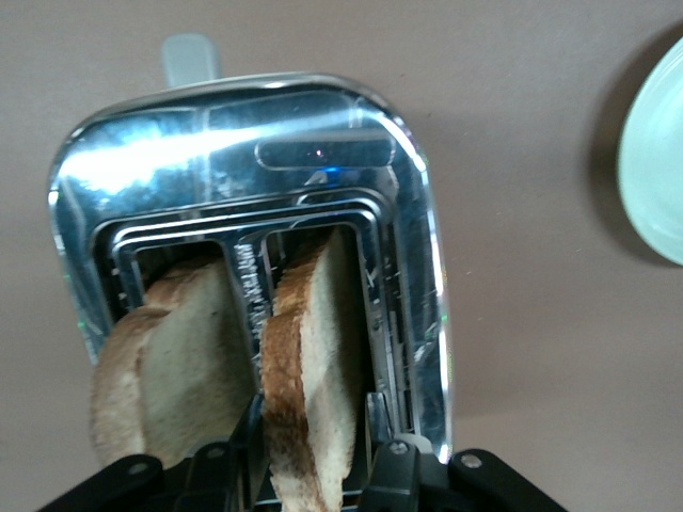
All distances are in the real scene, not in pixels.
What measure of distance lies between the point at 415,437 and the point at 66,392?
37.5 centimetres

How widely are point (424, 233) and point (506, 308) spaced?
0.240m

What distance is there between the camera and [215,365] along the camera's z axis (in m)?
0.173

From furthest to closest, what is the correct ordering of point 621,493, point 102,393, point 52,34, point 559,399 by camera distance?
point 621,493 → point 559,399 → point 52,34 → point 102,393

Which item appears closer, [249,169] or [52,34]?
[249,169]

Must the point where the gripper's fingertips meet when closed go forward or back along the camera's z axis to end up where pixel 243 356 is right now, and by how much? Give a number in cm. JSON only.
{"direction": "forward", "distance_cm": 2.1}

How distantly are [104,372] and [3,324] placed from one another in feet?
1.070

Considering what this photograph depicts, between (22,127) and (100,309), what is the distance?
0.249 metres

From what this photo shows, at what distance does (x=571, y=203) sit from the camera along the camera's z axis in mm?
335

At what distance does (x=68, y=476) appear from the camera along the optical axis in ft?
1.378

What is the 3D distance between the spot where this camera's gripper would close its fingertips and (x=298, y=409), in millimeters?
33

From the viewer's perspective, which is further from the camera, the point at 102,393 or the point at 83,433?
the point at 83,433

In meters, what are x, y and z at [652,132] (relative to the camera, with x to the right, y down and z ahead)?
(0.231, -0.096, 0.308)

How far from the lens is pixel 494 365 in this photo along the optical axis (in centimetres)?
38.1

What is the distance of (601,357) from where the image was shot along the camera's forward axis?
1.242ft

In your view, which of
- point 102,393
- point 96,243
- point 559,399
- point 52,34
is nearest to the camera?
point 102,393

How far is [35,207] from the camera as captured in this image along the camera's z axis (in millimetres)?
337

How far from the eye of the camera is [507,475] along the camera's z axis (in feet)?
0.335

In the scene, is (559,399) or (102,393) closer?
(102,393)

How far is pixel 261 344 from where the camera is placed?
144 millimetres

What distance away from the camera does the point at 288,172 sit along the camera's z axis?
0.148 meters

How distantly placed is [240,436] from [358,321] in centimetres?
7.4

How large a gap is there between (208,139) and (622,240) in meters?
0.346

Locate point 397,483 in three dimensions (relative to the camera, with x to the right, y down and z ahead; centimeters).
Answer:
(1.2, 5.2, 9.6)

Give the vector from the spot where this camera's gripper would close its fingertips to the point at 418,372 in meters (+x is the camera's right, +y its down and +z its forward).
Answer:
(0.042, -0.014, 0.012)

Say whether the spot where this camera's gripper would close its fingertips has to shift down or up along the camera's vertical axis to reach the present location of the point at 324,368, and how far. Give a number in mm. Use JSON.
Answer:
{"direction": "up", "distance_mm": 21}

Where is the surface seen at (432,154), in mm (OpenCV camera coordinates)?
(69, -84, 325)
